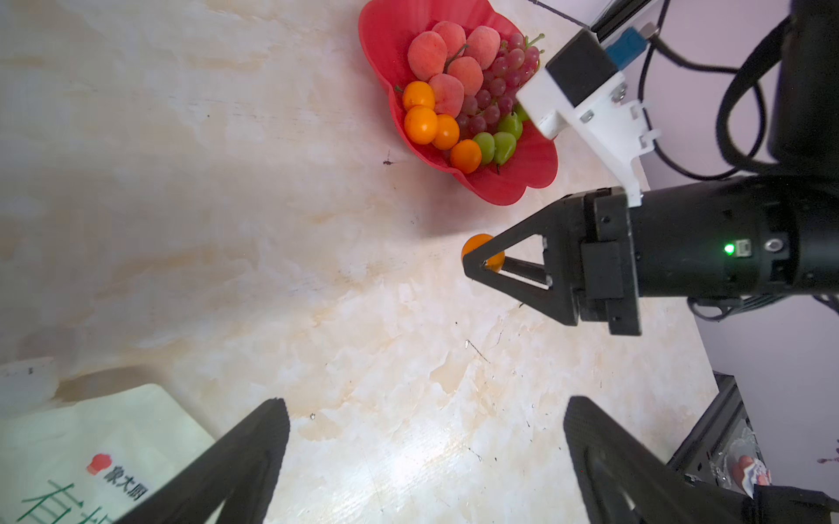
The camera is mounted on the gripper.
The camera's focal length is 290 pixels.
the fruit bowl near (531, 170) horizontal side vs hand	right
